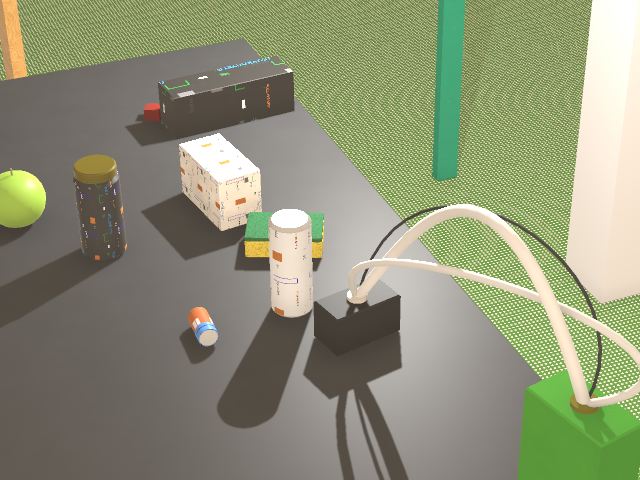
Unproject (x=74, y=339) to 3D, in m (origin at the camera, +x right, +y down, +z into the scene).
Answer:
(-0.304, 0.123, 1.654)

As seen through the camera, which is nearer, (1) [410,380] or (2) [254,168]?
(1) [410,380]

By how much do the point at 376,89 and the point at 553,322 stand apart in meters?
3.037

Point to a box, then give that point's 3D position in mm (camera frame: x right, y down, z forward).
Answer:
(226, 97), at (-147, -224, 2097)

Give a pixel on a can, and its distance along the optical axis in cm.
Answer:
[291,263], 163.7 cm

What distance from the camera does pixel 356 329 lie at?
5.291 ft

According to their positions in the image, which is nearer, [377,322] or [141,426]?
[141,426]

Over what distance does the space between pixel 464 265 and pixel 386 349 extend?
179.4 centimetres

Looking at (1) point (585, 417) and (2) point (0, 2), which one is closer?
(1) point (585, 417)

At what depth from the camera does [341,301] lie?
5.315ft

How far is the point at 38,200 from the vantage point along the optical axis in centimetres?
185.0

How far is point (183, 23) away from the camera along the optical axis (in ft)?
15.497

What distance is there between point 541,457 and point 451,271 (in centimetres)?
21.2

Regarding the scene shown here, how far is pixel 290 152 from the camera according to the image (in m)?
2.053

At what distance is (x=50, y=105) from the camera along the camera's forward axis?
7.215ft

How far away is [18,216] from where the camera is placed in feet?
6.032

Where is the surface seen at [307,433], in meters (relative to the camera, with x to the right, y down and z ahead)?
(-0.014, 0.217, 1.500)

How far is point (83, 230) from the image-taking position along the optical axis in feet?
5.838

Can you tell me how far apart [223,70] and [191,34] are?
256.1 centimetres
